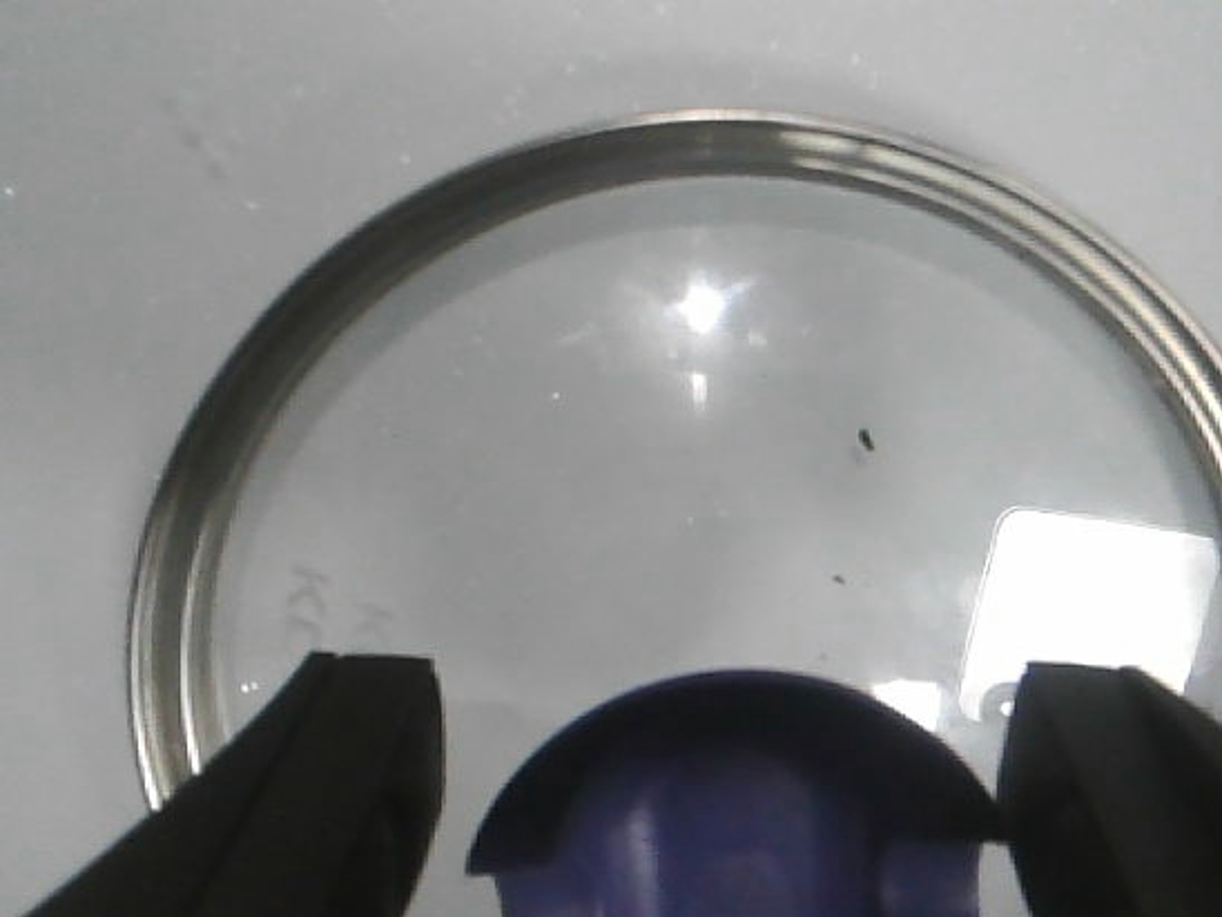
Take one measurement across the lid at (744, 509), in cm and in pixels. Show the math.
Real size ≈ 16.6 cm
Endpoints: (135, 709), (1216, 355)
Size in the image = √((1216 − 135)² + (709 − 355)²) = 1137 px
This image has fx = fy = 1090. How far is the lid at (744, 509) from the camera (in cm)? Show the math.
Distance = focal length × real size / size in the image = 1090 × 16.6 / 1137 = 15.9 cm
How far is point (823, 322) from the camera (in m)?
0.155
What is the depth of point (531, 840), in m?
0.116
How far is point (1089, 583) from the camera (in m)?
0.165
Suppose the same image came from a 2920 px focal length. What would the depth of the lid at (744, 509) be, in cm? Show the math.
Distance = focal length × real size / size in the image = 2920 × 16.6 / 1137 = 42.6 cm
